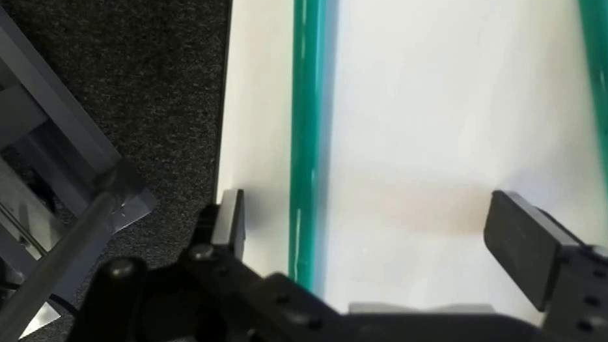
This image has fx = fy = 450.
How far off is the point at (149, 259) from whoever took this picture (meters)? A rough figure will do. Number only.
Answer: 1.04
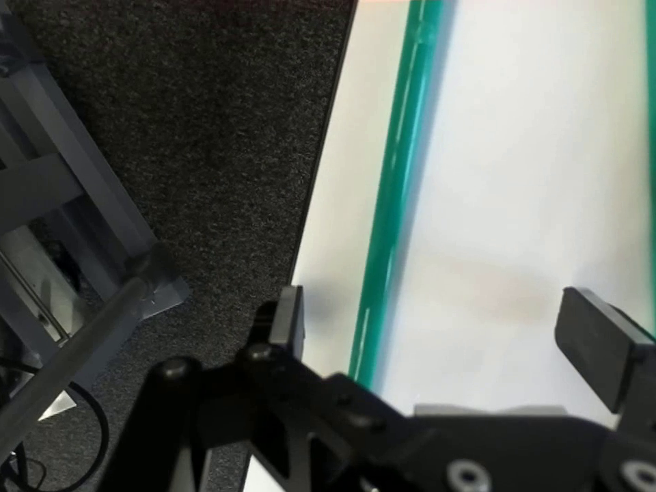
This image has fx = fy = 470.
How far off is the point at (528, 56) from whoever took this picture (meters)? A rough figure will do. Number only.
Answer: 0.13
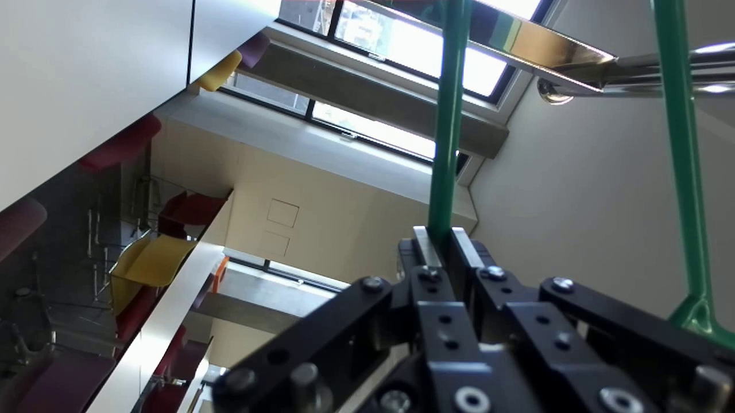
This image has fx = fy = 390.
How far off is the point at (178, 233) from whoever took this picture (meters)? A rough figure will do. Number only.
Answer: 2.95
